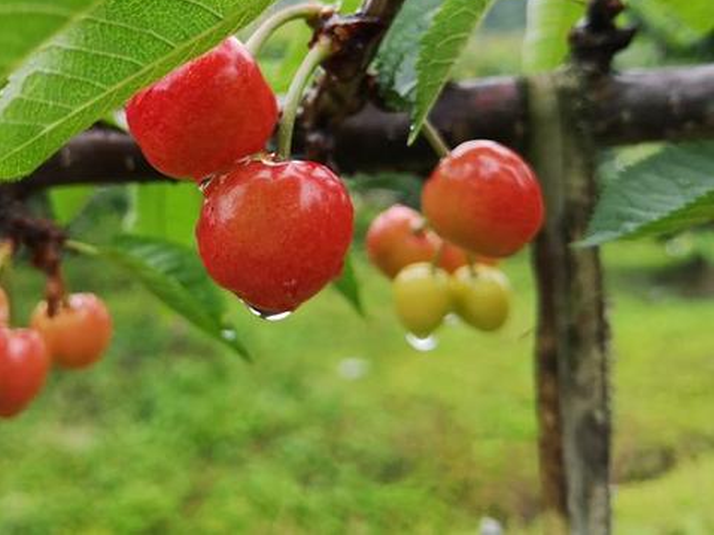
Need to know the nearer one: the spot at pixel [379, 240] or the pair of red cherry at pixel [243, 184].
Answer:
the pair of red cherry at pixel [243, 184]
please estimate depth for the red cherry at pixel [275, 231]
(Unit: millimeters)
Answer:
about 185 mm
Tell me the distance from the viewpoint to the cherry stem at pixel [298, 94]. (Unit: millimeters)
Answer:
about 197 mm
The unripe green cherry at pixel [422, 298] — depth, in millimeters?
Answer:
about 303 mm
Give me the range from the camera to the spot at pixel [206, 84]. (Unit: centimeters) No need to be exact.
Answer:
about 18 cm
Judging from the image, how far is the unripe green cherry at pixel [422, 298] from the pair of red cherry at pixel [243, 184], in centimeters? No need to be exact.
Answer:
about 13 cm
